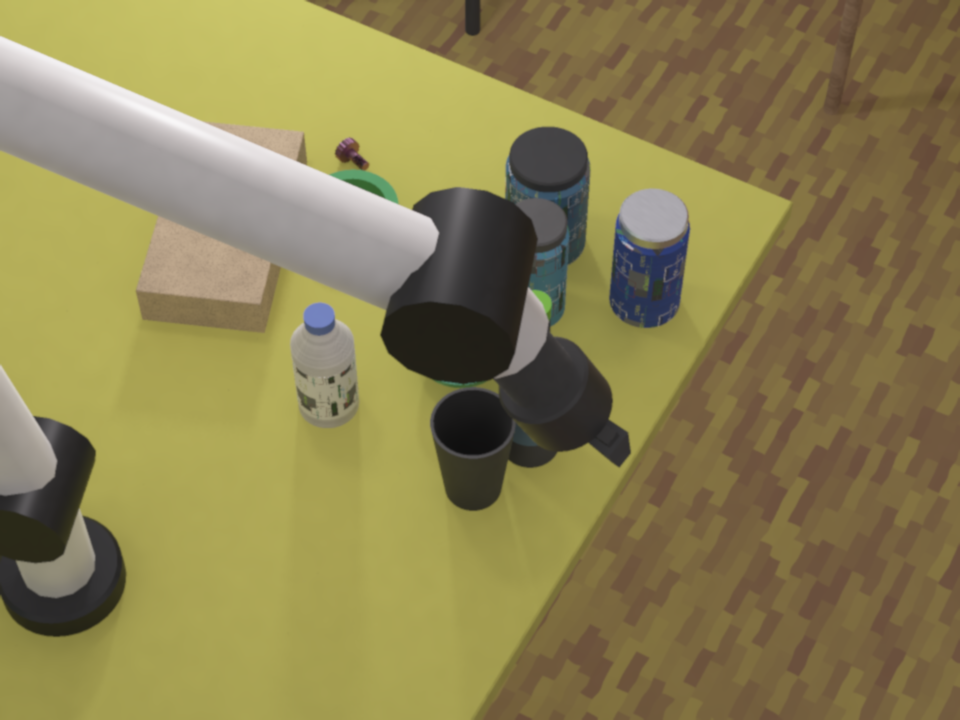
(1) Need depth of the jar at column 649, row 258 from the camera.
A) 3.24 metres
B) 1.93 metres
C) 1.15 metres
Solution: B
(2) I need the depth offset of the spot at pixel column 913, row 300 relative to the bolt at column 351, row 153, please.
A) 0.77 metres
B) 1.08 metres
Solution: B
(3) Which is farther out, the spot at pixel column 701, row 166 or the bottle at column 324, row 368?
A) the spot at pixel column 701, row 166
B) the bottle at column 324, row 368
Solution: A
(4) How far is the cup at column 472, row 434 from where the picture was taken?
A) 0.87 metres
B) 4.14 metres
C) 1.90 metres
Solution: C
